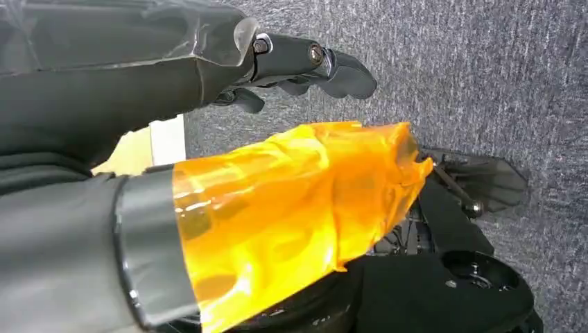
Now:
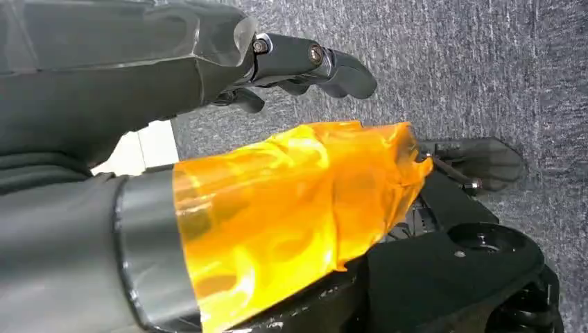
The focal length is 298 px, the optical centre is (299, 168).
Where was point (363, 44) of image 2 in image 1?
[391, 38]
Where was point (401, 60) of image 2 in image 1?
[427, 62]
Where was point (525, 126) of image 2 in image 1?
[538, 153]
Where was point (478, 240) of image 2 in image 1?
[470, 268]
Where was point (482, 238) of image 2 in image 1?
[475, 267]
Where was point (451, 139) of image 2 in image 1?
[460, 152]
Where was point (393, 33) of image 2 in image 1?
[424, 32]
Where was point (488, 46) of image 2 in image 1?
[519, 65]
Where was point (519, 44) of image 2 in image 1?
[552, 69]
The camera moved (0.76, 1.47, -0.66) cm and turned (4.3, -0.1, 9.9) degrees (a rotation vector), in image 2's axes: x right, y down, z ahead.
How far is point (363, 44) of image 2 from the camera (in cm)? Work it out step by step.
Match in image 1: (391, 38)
Lens distortion: small
With the camera's turn undone = (391, 38) rotated by (-4.3, 0.1, -9.9) degrees = (368, 50)
Shift in y = 50 - 44 = 6 px, too small to triangulate
Depth ~ 59.9 cm
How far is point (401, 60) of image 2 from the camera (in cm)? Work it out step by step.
Match in image 1: (427, 62)
Lens distortion: small
With the camera's turn undone = (427, 62) rotated by (-4.3, 0.1, -9.9) degrees = (407, 67)
Shift in y = 67 - 60 = 7 px, too small to triangulate
Depth ~ 56.2 cm
